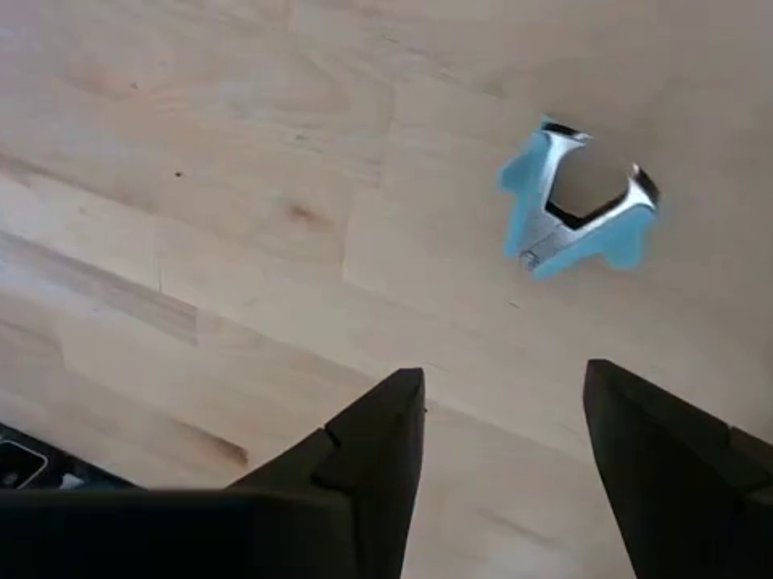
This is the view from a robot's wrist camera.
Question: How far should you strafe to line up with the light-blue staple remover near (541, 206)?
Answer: 1.7 cm to the right

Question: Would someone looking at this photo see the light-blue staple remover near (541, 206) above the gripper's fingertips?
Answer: yes

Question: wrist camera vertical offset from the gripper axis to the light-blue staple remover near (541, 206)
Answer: 2.3 cm up

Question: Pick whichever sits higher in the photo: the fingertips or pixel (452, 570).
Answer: the fingertips

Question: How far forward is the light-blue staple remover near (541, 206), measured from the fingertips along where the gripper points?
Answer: approx. 7.0 cm

